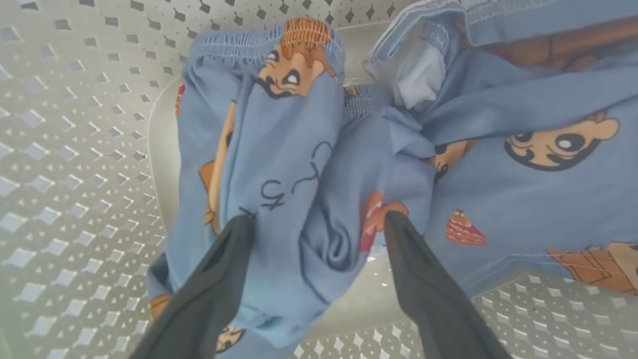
**Question:** Pick the nearer of pixel (x=605, y=320) and pixel (x=337, y=191).
**Answer:** pixel (x=337, y=191)

**Question:** What's the depth of pixel (x=443, y=131) in this frame?
**Answer:** 5.5 inches

**Question:** Looking at this photo, what's the depth of pixel (x=587, y=206)?
**Answer:** 4.9 inches

**Question:** What's the camera's distance to pixel (x=632, y=196)?
**Answer:** 4.8 inches

